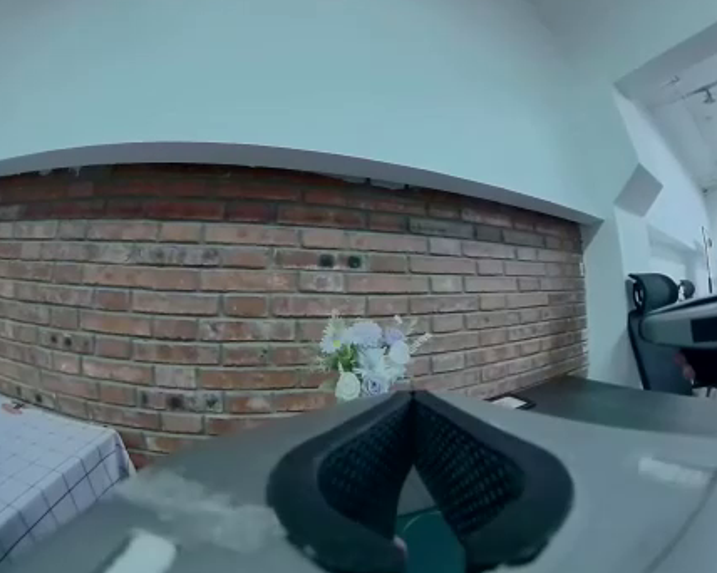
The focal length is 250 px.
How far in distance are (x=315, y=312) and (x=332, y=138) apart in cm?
41.4

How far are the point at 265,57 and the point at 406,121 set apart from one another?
400 mm

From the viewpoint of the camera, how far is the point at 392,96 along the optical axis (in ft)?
1.79

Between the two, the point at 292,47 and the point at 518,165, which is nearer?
the point at 292,47

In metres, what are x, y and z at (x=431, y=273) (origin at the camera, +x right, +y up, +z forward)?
(0.208, 0.034, 0.703)

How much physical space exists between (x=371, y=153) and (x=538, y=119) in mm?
715

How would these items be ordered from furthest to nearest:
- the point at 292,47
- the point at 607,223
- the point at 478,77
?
the point at 607,223 → the point at 478,77 → the point at 292,47

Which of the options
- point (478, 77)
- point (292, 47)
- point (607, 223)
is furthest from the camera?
point (607, 223)

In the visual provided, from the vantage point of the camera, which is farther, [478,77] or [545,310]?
[545,310]

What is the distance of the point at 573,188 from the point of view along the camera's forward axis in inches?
27.37

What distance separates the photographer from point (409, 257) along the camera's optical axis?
0.69m

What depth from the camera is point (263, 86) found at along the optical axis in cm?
48.0

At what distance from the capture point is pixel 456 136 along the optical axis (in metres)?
0.58

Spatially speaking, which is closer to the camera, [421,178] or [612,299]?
[421,178]

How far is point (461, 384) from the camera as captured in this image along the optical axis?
0.71m

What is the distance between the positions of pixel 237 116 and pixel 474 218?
72.7 cm

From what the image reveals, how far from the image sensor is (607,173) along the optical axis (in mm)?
694

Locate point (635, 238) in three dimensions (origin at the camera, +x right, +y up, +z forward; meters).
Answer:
(1.214, 0.181, 0.703)

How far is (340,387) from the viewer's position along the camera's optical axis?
37.9 centimetres

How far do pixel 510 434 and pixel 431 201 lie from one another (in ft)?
2.42

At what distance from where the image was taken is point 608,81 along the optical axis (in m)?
0.56

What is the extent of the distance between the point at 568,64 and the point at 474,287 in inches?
53.99

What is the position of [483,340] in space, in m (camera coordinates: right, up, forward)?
(0.387, -0.180, 0.730)
